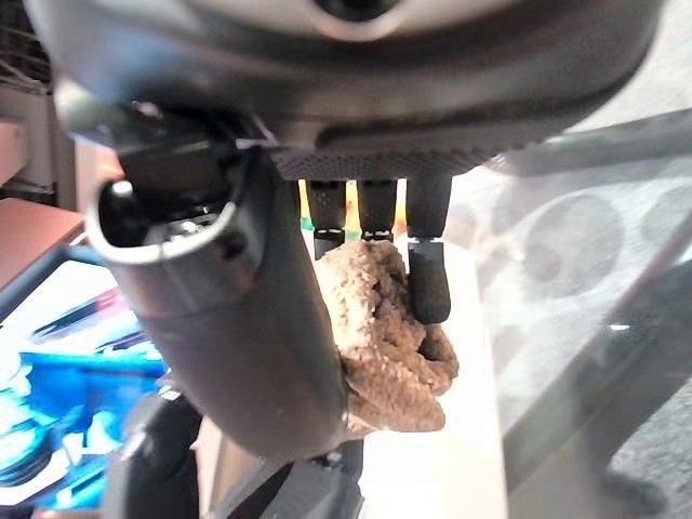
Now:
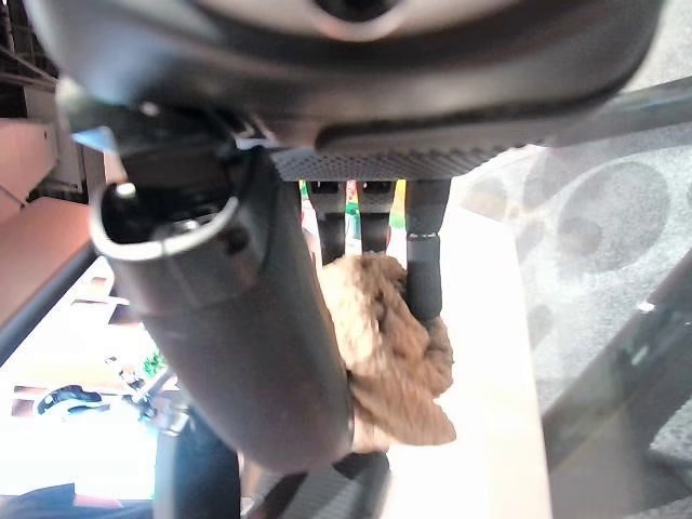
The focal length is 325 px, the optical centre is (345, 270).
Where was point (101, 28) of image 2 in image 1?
on the gripper
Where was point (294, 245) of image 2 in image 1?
on the gripper
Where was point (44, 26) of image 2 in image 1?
on the gripper
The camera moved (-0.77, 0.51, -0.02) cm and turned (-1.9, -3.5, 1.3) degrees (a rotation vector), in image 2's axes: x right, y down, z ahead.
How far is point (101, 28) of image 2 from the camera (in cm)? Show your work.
In image 1: it moves with the camera, so can't triangulate
Estimated depth ≈ 4.0 cm
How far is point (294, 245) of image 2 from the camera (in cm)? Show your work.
In image 1: it moves with the camera, so can't triangulate
Estimated depth ≈ 6.4 cm
